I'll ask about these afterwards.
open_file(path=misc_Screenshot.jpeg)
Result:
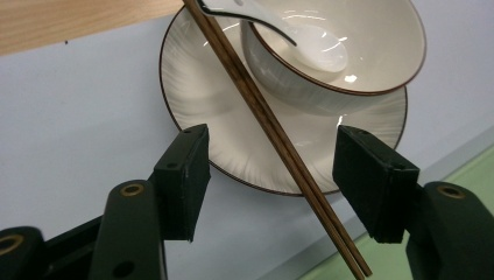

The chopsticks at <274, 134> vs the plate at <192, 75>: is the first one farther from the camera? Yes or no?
No.
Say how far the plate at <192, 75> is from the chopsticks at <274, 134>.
82 mm.
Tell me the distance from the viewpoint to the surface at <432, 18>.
279 mm.
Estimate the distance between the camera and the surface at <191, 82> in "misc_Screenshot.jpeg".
189 mm.
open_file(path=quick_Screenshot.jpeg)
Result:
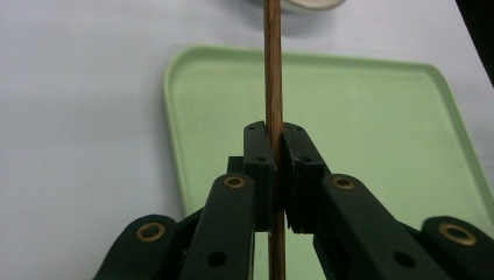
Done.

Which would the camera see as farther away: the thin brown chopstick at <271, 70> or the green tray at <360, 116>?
The green tray.
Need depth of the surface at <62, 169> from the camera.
130 mm.
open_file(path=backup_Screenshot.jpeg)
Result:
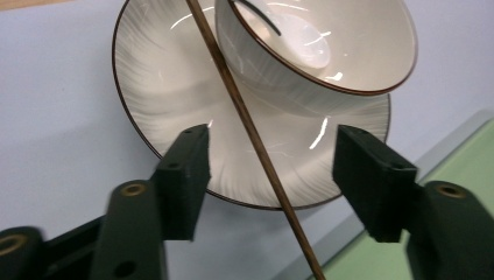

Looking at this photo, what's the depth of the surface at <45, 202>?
130 mm.
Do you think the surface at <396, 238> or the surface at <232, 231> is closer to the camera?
The surface at <396, 238>.
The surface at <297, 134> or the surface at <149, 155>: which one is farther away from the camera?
The surface at <297, 134>.
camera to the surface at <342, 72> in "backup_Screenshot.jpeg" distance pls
172 mm.
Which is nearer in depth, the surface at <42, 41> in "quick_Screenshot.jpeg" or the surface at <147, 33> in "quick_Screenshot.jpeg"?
The surface at <42, 41> in "quick_Screenshot.jpeg".
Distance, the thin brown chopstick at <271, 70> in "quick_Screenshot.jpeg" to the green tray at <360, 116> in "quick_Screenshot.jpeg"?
177 mm.
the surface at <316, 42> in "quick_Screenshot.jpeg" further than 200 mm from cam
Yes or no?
Yes.
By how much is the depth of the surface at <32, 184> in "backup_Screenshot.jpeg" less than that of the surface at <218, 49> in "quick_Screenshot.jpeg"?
49 mm.
